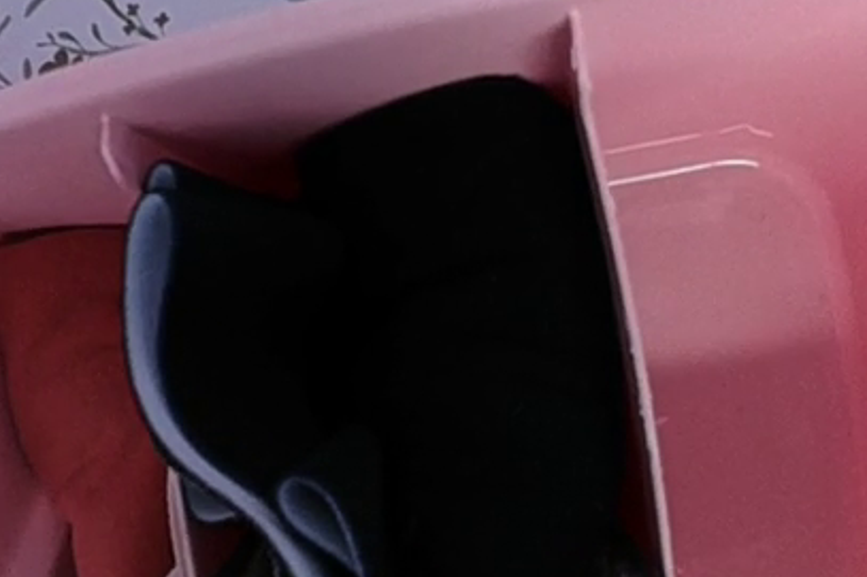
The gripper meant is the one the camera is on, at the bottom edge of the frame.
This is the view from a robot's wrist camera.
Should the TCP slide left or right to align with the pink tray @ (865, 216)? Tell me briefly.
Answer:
The answer is right.
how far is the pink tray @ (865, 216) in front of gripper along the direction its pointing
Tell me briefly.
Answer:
5.1 centimetres more.
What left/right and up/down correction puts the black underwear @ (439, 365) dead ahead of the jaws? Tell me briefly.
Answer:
The offset is 0.0 centimetres right and 3.2 centimetres up.
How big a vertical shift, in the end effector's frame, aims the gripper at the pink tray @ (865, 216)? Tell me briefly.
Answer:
It's 2.6 centimetres up.
